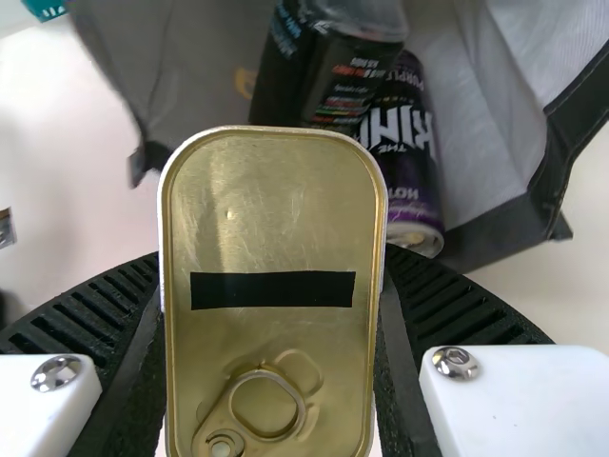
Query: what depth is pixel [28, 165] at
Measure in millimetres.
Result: 325 mm
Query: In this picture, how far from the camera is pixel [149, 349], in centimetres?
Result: 7.8 cm
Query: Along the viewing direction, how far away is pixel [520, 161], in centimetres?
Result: 19.7 cm
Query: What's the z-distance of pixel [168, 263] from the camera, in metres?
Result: 0.090 m
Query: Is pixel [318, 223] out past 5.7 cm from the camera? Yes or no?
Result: yes
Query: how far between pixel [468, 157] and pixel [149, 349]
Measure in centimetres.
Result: 22.5 cm
